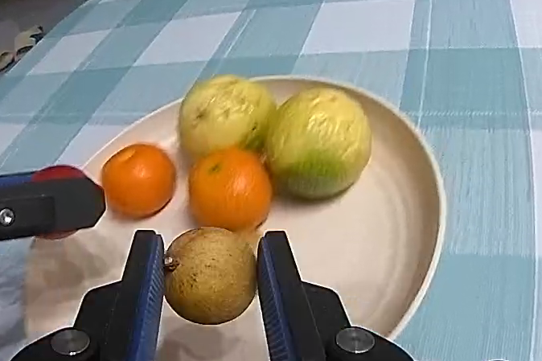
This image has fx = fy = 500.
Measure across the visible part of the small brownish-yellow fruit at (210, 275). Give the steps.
Actual span ≈ 2.6 cm
Endpoints: (210, 325), (211, 227)
Span in the image = √((211 - 210)² + (325 - 227)²) = 98 px
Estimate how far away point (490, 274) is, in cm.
17.0
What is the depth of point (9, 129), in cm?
41.8
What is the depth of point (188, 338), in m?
0.198
